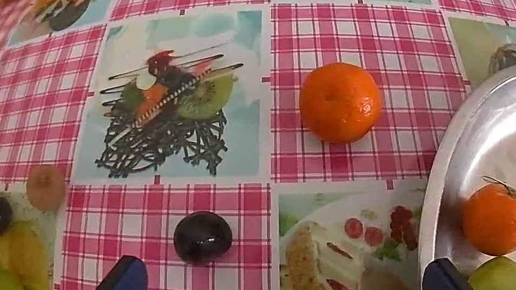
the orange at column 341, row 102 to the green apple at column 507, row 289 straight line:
11.5cm
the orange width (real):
4.0cm
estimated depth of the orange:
14.6cm
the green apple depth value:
11.4cm
